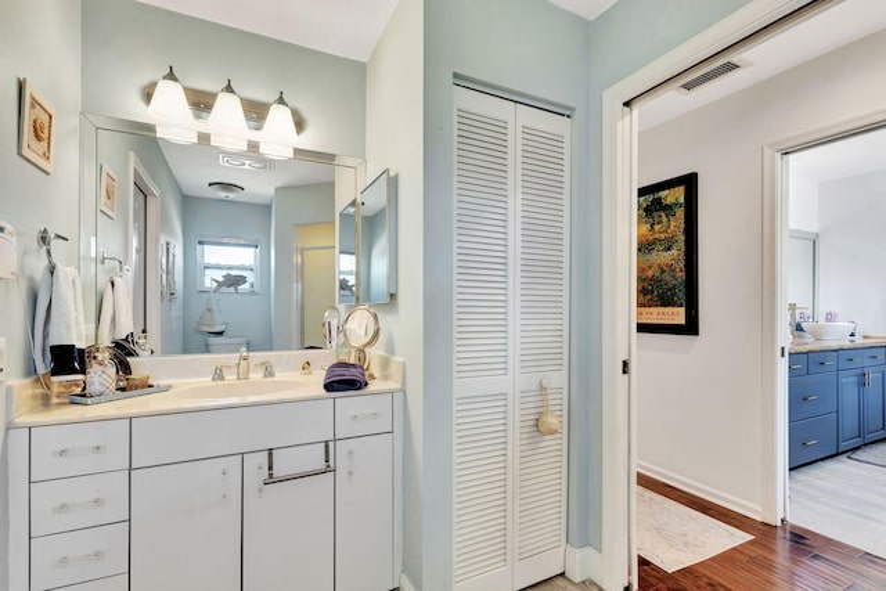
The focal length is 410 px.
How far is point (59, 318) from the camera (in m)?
1.374
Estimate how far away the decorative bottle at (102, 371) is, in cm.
148.7
